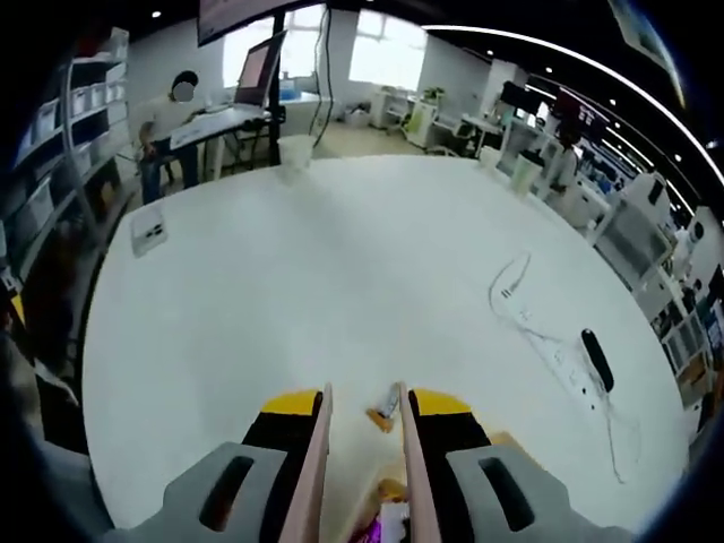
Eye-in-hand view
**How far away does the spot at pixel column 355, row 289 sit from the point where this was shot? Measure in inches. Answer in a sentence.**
The range from the camera to the spot at pixel column 355, row 289 is 10.7 in.

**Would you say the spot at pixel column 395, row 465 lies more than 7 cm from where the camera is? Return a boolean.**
True

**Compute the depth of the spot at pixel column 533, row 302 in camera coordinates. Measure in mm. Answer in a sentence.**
From where the picture was taken, the spot at pixel column 533, row 302 is about 299 mm away.

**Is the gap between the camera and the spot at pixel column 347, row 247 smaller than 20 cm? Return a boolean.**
False

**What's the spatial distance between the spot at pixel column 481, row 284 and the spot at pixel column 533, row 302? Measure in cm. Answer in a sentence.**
The straight-line distance between the spot at pixel column 481, row 284 and the spot at pixel column 533, row 302 is 9.8 cm.

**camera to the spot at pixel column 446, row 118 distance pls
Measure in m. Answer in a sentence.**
From where the picture was taken, the spot at pixel column 446, row 118 is about 2.769 m away.

